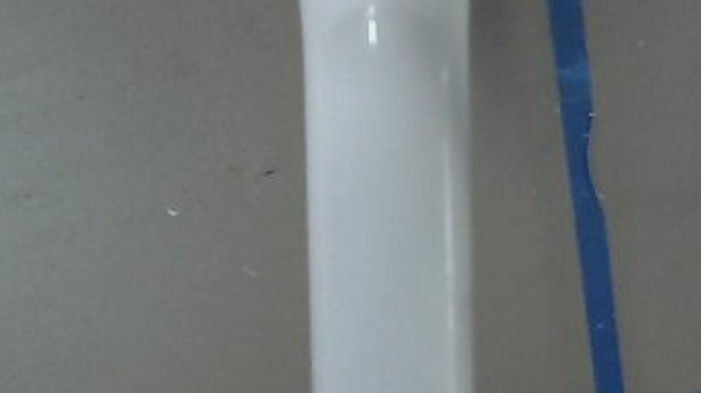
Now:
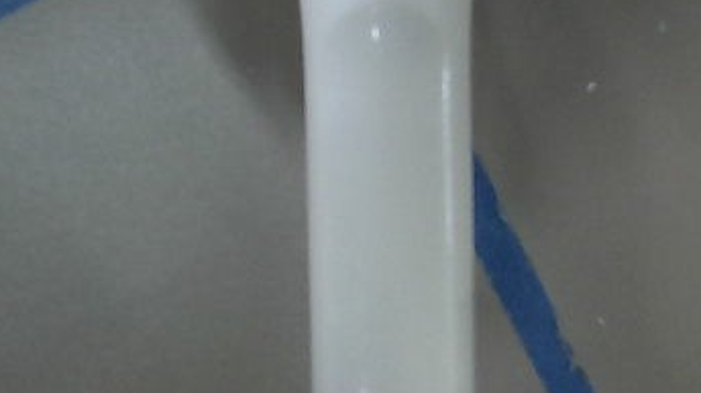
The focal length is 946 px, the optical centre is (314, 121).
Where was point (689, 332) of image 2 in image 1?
out of view
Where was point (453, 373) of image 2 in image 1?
moved
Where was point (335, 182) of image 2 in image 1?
moved
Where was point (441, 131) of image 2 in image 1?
moved
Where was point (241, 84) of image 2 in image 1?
out of view
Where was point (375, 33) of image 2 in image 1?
moved
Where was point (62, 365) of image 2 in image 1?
out of view
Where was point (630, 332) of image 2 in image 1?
out of view
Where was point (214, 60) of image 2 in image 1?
out of view
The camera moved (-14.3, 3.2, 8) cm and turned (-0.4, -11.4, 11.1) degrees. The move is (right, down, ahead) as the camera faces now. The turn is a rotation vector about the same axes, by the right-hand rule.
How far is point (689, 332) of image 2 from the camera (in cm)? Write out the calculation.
In image 1: out of view, so can't triangulate
Estimated depth ≈ 21.4 cm
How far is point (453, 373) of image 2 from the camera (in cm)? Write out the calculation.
In image 1: it moved, so can't triangulate
Estimated depth ≈ 13.1 cm
